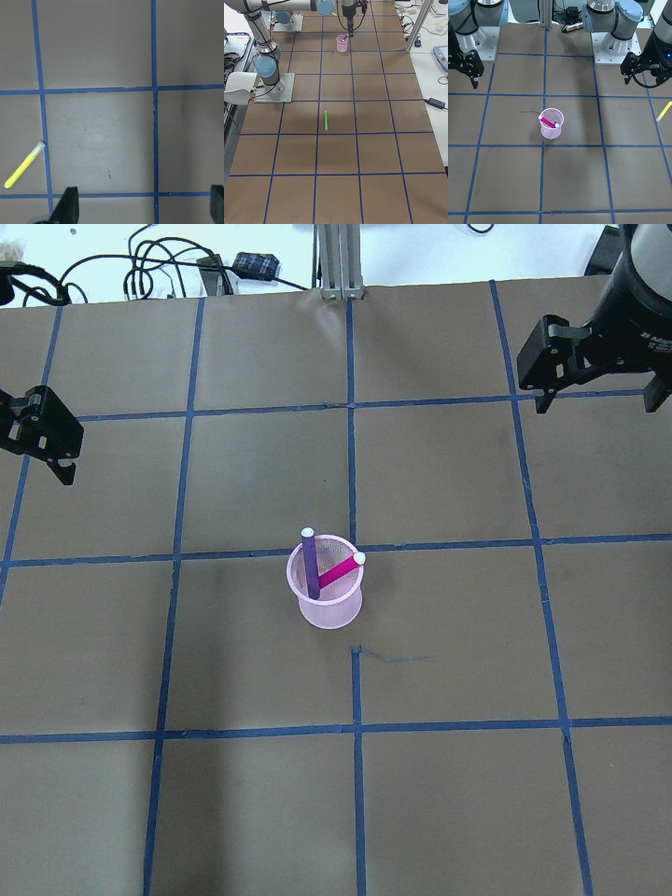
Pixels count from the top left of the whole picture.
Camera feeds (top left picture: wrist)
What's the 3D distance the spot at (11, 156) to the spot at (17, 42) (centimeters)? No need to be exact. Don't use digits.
twenty-five centimetres

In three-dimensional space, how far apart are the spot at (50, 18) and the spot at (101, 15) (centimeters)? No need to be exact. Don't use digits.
ten centimetres

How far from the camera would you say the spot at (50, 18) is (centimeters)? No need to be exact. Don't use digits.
forty-five centimetres

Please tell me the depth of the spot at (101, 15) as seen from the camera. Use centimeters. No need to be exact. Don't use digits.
forty-four centimetres

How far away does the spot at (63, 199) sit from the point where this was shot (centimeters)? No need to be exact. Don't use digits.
thirteen centimetres

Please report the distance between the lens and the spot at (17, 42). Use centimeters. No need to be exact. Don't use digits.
forty-six centimetres

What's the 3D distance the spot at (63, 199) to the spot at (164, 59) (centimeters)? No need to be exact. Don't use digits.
thirty-eight centimetres

